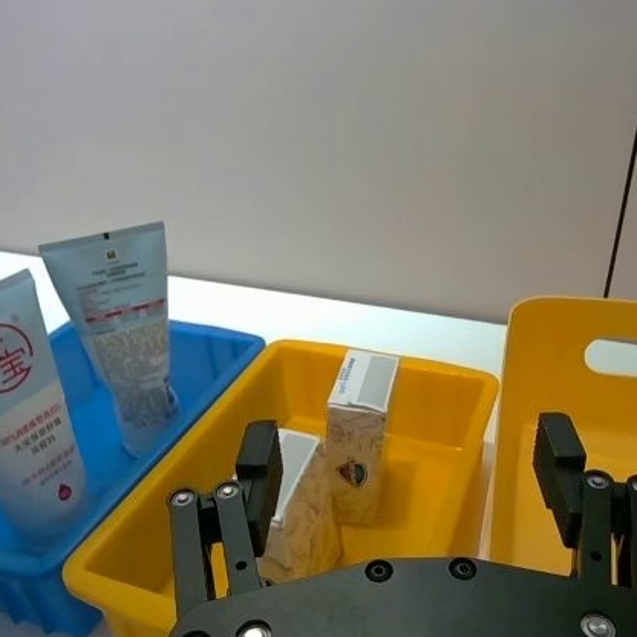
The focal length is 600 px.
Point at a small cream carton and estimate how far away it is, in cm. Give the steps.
Position in the image: (363, 383)
Edges: (345, 523), (367, 353)
Span in pixels = √((367 − 345)² + (523 − 353)²) = 171 px
Actual span ≈ 11.2 cm
Distance = focal length × actual span ÷ span in pixels = 600 × 11.2 ÷ 171 = 39.3 cm
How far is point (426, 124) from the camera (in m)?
0.544
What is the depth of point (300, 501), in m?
0.296
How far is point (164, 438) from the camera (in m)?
0.377
